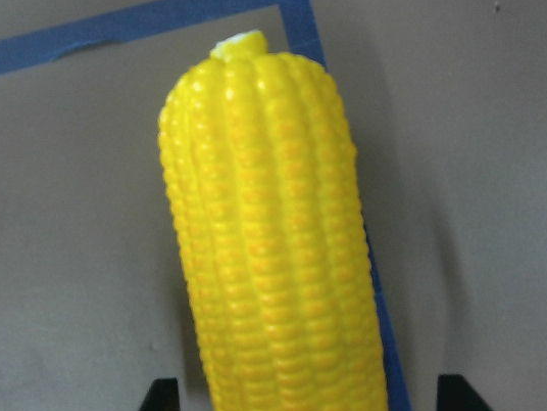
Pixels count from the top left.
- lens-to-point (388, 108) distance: 6.0 inches
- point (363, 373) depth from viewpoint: 4.5 inches
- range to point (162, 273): 5.9 inches
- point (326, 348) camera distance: 4.2 inches
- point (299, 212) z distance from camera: 4.1 inches
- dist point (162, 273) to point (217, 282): 1.9 inches
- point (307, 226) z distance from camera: 4.2 inches
